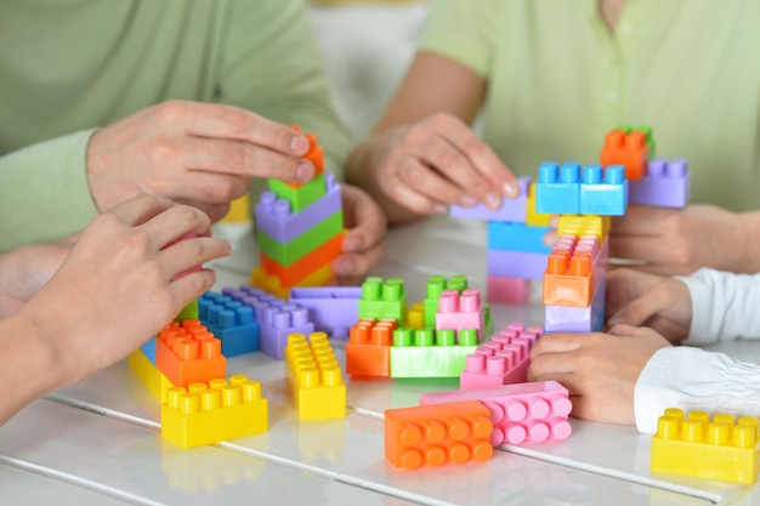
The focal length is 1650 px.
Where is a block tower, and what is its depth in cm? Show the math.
Location: (299, 229)
Edges: (281, 297), (321, 147)
Size in pixels = sqrt((321 - 281)**2 + (297 - 147)**2) = 155 px
Real size ~ 11.9 cm
Distance from the camera = focal length * real size / size in pixels = 1650 * 11.9 / 155 = 126.7 cm
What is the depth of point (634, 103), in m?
1.567
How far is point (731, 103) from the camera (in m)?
1.532
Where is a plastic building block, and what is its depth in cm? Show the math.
Location: (519, 410)
Edges: (420, 397), (566, 418)
Size in pixels = sqrt((566 - 420)**2 + (418 - 397)**2) = 148 px
Real size ~ 8.9 cm
Distance from the camera = focal length * real size / size in pixels = 1650 * 8.9 / 148 = 99.2 cm
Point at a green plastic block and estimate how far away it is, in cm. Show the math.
Location: (431, 352)
Edges: (391, 357), (476, 347)
Size in pixels = sqrt((476 - 391)**2 + (357 - 347)**2) = 86 px
Real size ~ 5.6 cm
Distance from the camera = focal length * real size / size in pixels = 1650 * 5.6 / 86 = 107.4 cm
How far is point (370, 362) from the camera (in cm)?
109.5
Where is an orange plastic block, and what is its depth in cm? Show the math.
Location: (437, 435)
Edges: (385, 439), (492, 428)
Size in pixels = sqrt((492 - 385)**2 + (439 - 428)**2) = 108 px
Real size ~ 6.3 cm
Distance from the camera = focal length * real size / size in pixels = 1650 * 6.3 / 108 = 96.2 cm
